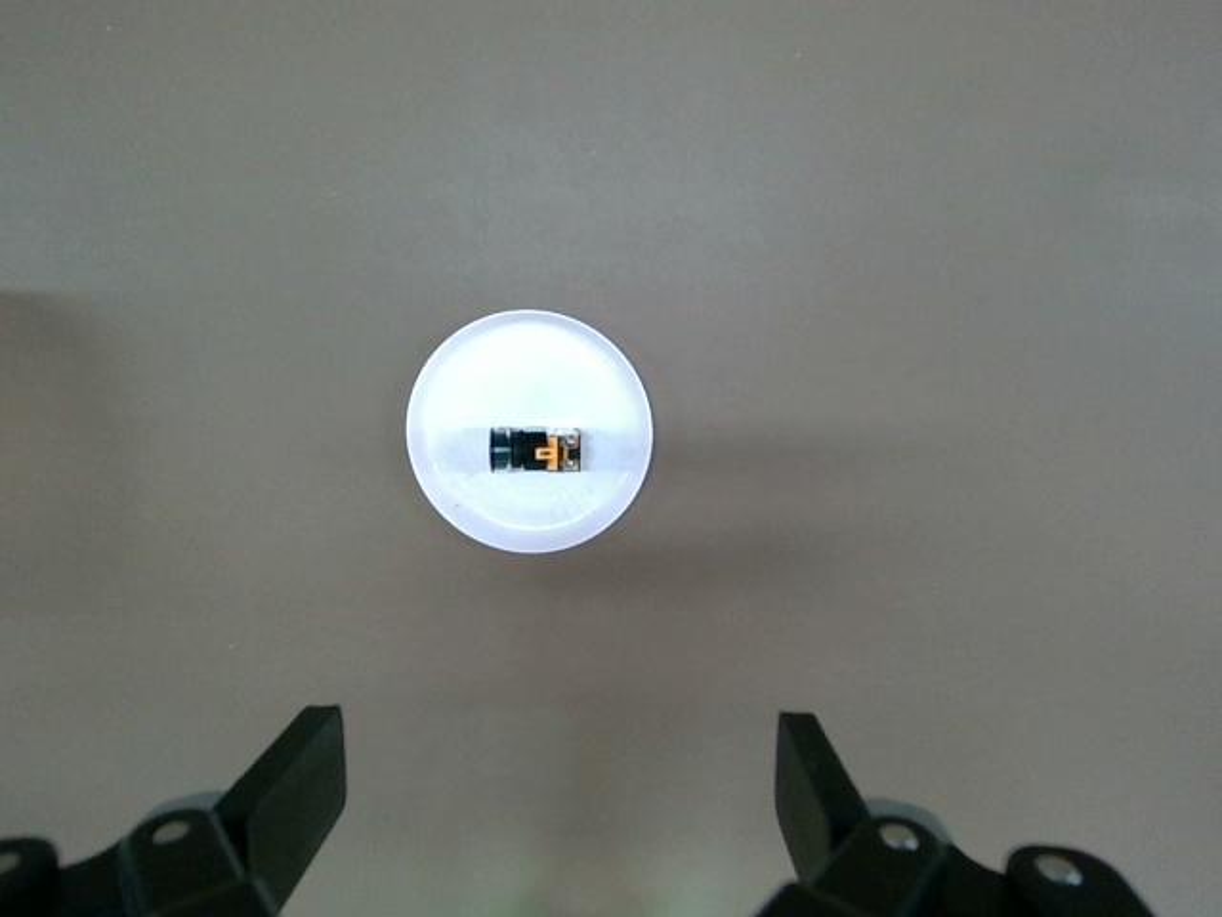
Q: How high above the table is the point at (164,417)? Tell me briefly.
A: Its height is 0 inches.
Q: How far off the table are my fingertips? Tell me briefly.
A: I'd estimate 17 inches.
